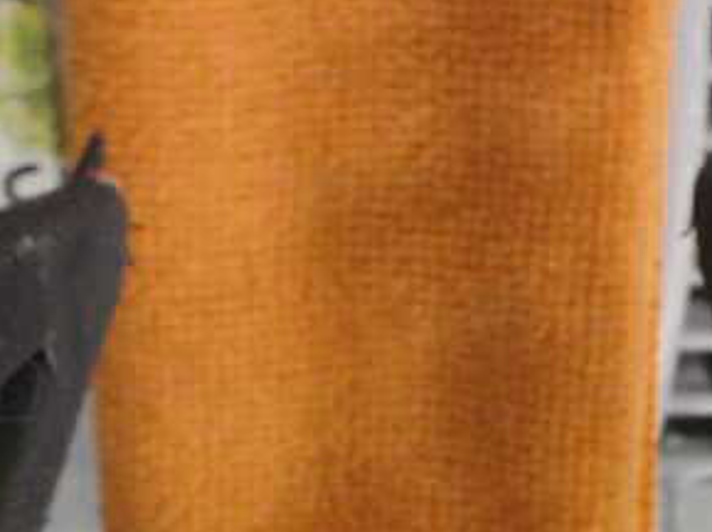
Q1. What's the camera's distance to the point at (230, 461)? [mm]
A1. About 193 millimeters

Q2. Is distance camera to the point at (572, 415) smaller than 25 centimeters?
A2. Yes

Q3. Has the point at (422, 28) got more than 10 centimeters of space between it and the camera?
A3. Yes

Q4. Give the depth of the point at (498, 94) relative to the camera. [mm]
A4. About 176 millimeters

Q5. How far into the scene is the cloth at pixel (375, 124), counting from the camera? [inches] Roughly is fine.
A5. About 7 inches

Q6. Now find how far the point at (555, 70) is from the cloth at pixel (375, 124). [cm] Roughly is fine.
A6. About 2 centimeters

